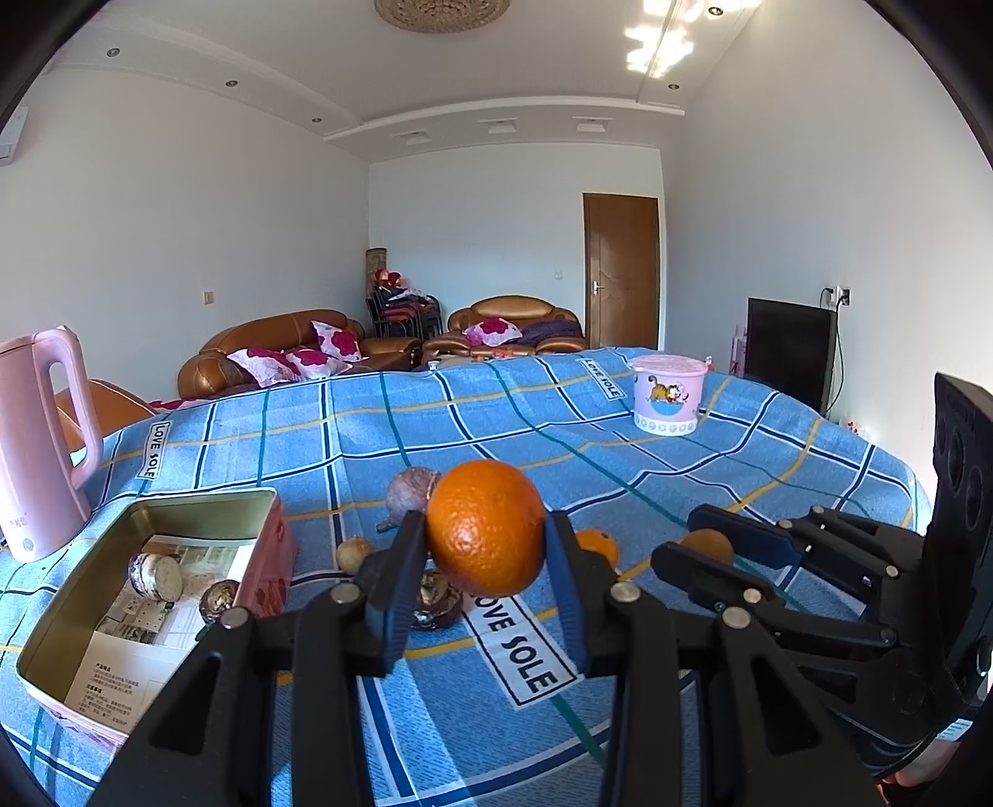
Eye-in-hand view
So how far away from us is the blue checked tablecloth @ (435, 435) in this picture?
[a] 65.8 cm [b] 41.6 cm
b

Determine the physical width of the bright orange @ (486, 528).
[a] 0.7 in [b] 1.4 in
b

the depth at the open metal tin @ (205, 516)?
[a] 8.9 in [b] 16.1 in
a

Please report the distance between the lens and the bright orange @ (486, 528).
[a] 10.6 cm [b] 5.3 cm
a

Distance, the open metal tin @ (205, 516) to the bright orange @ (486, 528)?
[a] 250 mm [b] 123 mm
a

